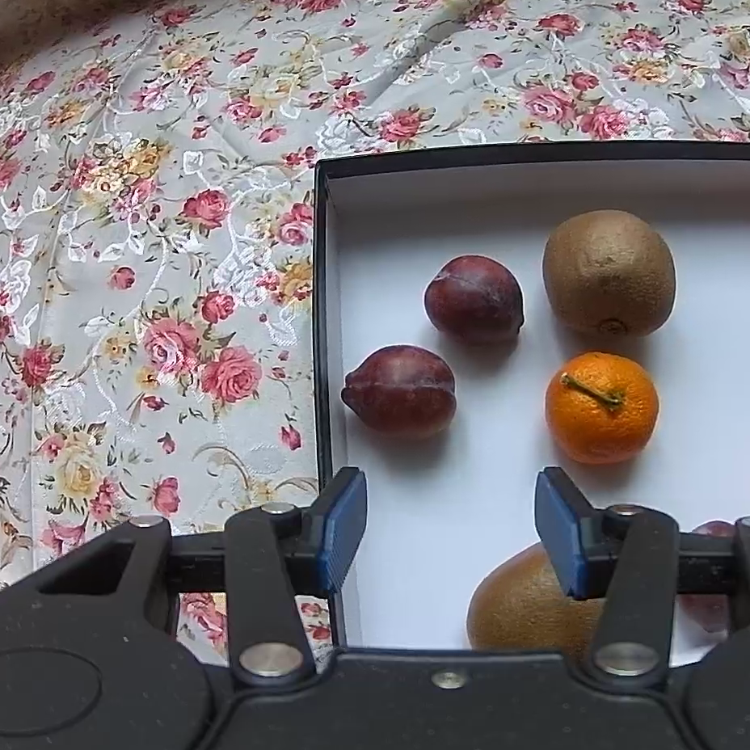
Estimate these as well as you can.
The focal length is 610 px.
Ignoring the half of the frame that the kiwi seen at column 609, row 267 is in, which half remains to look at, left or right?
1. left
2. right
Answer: 1
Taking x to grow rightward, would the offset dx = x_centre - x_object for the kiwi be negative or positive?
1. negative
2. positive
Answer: 1
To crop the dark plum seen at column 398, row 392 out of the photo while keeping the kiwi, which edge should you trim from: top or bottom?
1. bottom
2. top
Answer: 1
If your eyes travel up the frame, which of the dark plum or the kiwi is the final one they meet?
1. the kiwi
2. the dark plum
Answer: 1
